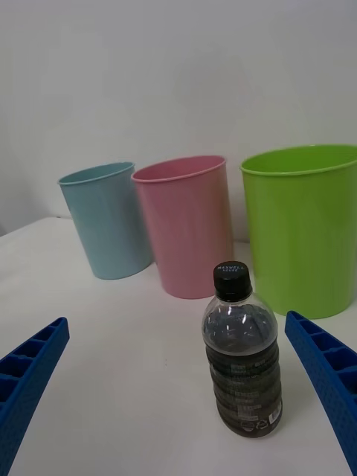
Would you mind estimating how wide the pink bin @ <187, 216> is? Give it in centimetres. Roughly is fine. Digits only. 14
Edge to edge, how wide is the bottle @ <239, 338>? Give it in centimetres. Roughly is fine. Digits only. 6
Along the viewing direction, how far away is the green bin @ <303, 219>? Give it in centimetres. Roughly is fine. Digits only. 36
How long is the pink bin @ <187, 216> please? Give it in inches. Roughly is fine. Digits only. 10
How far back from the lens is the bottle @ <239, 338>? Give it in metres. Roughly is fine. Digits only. 0.24
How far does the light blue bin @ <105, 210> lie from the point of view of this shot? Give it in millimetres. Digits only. 570
